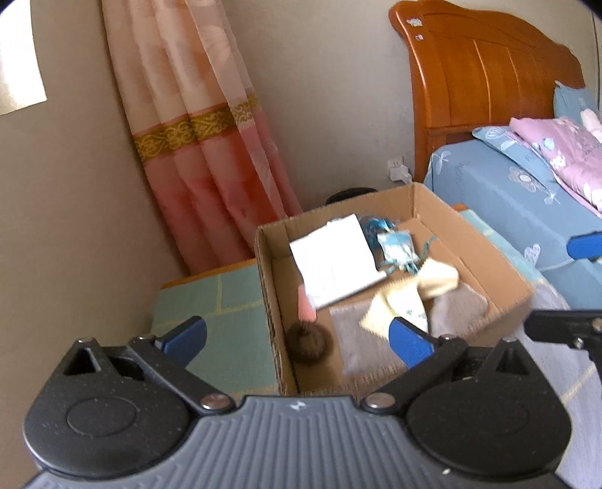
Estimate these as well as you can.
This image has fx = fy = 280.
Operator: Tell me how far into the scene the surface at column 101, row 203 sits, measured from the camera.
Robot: It's about 35.9 centimeters away.
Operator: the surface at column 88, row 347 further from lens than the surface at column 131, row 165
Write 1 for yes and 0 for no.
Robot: 0
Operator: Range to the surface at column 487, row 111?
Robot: Roughly 86.6 centimeters.
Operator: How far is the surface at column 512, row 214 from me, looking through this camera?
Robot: Roughly 61.3 centimeters.
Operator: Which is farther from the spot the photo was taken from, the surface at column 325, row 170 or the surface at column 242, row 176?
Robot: The surface at column 325, row 170 is the farther one.
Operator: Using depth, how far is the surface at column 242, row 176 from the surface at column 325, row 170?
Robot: Somewhere around 54.4 centimeters.
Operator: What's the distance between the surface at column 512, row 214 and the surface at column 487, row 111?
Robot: That's roughly 58.5 centimeters.
